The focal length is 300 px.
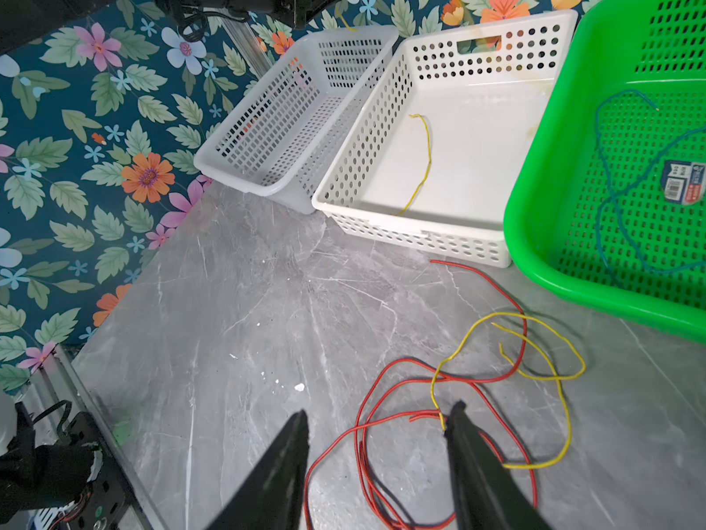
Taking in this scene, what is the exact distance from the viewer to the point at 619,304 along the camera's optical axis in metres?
0.194

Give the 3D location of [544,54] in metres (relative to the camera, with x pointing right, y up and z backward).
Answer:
(0.278, 0.283, -0.407)

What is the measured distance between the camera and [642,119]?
334 millimetres

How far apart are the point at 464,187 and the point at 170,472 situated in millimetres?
517

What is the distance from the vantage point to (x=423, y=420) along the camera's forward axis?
297mm

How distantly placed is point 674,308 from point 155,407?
59.0cm

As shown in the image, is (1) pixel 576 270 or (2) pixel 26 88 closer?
(1) pixel 576 270

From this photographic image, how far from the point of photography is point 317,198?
0.394 metres

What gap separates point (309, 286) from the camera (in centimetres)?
44.1

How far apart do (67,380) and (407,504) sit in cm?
63.6

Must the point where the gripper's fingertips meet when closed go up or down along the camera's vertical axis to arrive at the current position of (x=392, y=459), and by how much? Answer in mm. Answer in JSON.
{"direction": "down", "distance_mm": 129}

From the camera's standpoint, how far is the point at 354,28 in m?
0.520

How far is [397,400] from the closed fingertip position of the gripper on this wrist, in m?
0.240

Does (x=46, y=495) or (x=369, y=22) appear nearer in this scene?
(x=46, y=495)

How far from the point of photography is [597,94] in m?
0.355

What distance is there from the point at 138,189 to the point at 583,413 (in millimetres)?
837

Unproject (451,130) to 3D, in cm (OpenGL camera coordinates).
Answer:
(15.9, 20.0, -46.1)

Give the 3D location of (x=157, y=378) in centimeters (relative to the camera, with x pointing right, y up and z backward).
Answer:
(-30.2, -16.3, -48.1)

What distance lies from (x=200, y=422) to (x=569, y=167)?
54.1 centimetres

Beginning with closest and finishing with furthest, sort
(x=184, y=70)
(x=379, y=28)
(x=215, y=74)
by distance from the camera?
1. (x=379, y=28)
2. (x=184, y=70)
3. (x=215, y=74)

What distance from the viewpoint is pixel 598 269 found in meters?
0.286

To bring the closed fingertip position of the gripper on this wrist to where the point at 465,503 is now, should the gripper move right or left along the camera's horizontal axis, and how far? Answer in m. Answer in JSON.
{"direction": "right", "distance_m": 0.018}

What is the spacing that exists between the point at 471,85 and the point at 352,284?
0.378 metres

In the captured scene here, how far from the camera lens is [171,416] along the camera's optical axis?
43.3 centimetres

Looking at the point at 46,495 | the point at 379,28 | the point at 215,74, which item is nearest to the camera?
the point at 46,495

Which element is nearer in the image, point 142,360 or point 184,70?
point 142,360

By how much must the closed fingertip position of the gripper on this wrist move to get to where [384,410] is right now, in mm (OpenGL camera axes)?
(28, -96, -222)
